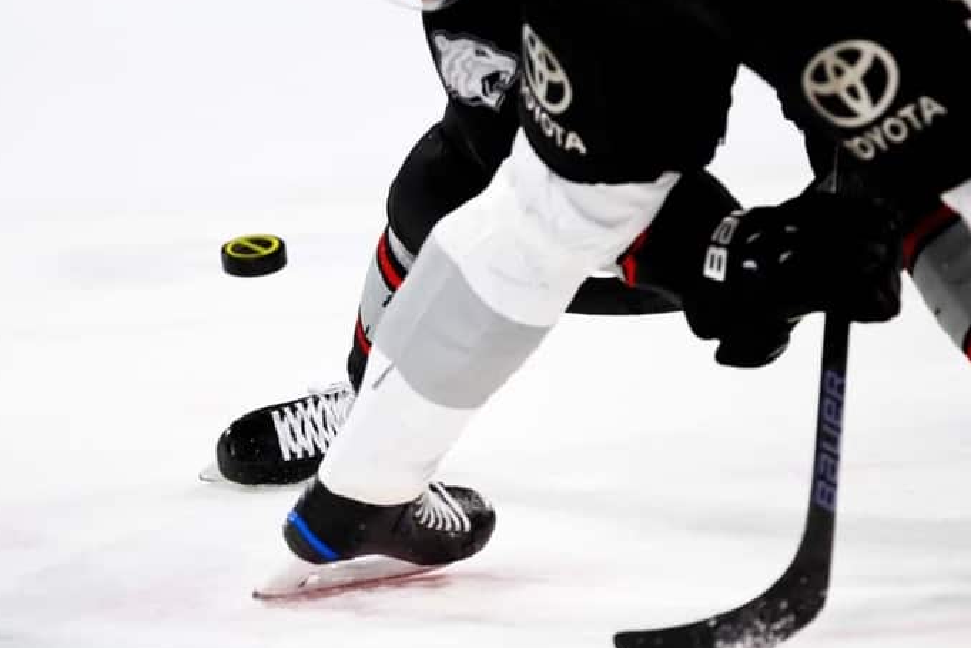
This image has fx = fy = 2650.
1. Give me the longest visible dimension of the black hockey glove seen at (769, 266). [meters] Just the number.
0.35
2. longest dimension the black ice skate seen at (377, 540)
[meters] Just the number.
0.36
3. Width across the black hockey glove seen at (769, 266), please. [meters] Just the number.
0.19
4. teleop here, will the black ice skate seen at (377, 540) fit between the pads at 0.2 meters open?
yes
